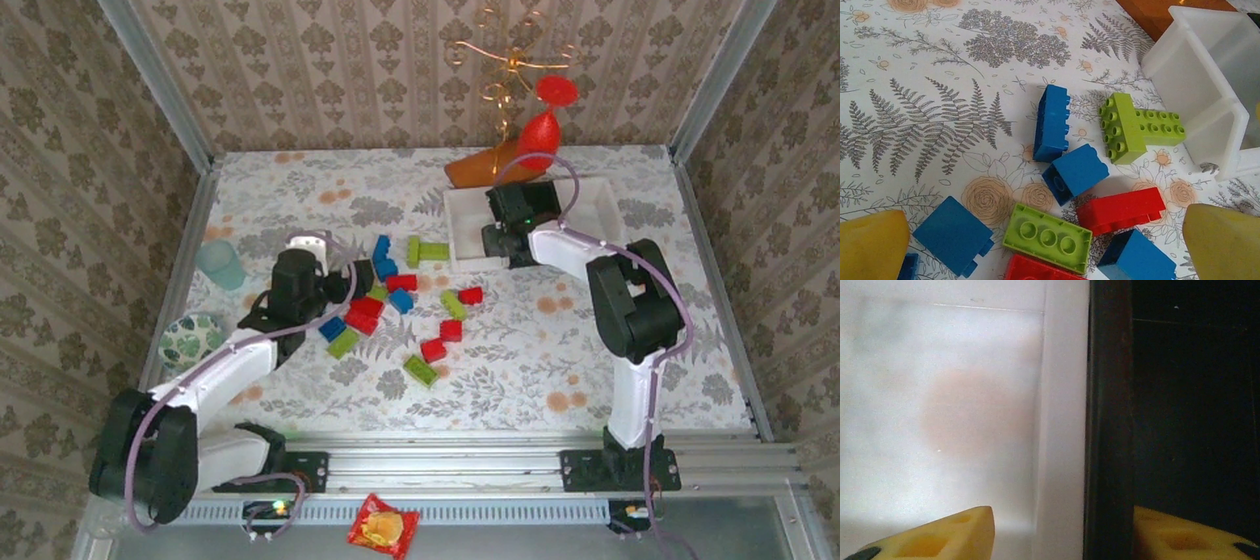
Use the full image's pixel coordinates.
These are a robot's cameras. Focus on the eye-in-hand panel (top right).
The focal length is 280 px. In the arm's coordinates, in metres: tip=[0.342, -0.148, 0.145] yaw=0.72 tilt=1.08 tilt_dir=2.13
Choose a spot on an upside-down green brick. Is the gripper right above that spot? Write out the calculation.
Upside-down green brick: at (1046, 236)
Where the gripper would land: (994, 266)
Error right in the image ≈ 0.036 m
Error up in the image ≈ 0.020 m
Image right, in the arm's axes = (cos(yaw), sin(yaw)) = (cos(0.72), sin(0.72)) = (0.752, 0.659)
Image up, in the arm's axes = (-sin(yaw), cos(yaw)) = (-0.659, 0.752)
Move = error right * image right + error up * image up = 0.036 * (0.752, 0.659) + 0.020 * (-0.659, 0.752) = (0.014, 0.039) m
New position = tip + move = (0.342, -0.148) + (0.014, 0.039) = (0.356, -0.109) m
Length of the move = sqrt(0.014^2 + 0.039^2) = 0.041 m
Lined up (within 0.02 m)? 0.041 >= 0.02, so no
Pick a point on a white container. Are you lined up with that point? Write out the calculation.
White container: at (1208, 84)
Where the gripper would land: (994, 266)
Error right in the image ≈ 0.187 m
Error up in the image ≈ 0.155 m
Image right, in the arm's axes = (cos(yaw), sin(yaw)) = (cos(0.72), sin(0.72)) = (0.752, 0.659)
Image up, in the arm's axes = (-sin(yaw), cos(yaw)) = (-0.659, 0.752)
Move = error right * image right + error up * image up = 0.187 * (0.752, 0.659) + 0.155 * (-0.659, 0.752) = (0.038, 0.240) m
New position = tip + move = (0.342, -0.148) + (0.038, 0.240) = (0.380, 0.092) m
Length of the move = sqrt(0.038^2 + 0.240^2) = 0.243 m
Lined up (within 0.02 m)? 0.243 >= 0.02, so no
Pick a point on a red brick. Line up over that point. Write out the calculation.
Red brick: at (1121, 209)
Where the gripper would land: (994, 266)
Error right in the image ≈ 0.088 m
Error up in the image ≈ 0.037 m
Image right, in the arm's axes = (cos(yaw), sin(yaw)) = (cos(0.72), sin(0.72)) = (0.752, 0.659)
Image up, in the arm's axes = (-sin(yaw), cos(yaw)) = (-0.659, 0.752)
Move = error right * image right + error up * image up = 0.088 * (0.752, 0.659) + 0.037 * (-0.659, 0.752) = (0.042, 0.086) m
New position = tip + move = (0.342, -0.148) + (0.042, 0.086) = (0.384, -0.062) m
Length of the move = sqrt(0.042^2 + 0.086^2) = 0.096 m
Lined up to begin with (within 0.02 m)? 0.096 >= 0.02, so no
